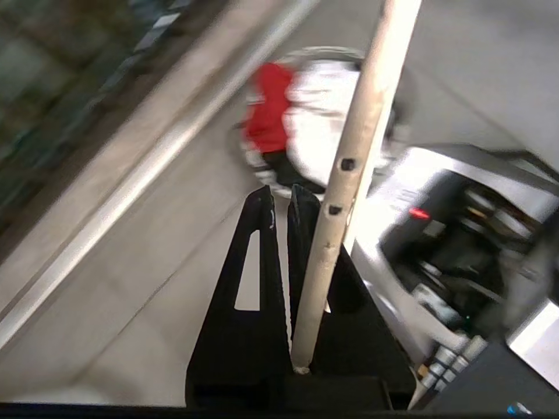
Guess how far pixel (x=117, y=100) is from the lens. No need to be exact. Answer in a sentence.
Its depth is about 94cm.
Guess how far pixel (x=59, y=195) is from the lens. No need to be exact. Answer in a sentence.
Its depth is about 99cm.
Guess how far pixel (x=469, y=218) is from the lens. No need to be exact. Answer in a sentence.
Its depth is about 101cm.
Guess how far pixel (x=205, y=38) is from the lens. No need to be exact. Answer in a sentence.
Its depth is about 100cm.
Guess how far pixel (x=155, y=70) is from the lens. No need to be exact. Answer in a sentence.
Its depth is about 95cm.
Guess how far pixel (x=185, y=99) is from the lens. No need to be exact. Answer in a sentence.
Its depth is about 100cm.
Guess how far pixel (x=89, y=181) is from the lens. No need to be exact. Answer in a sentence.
The depth is 100cm.
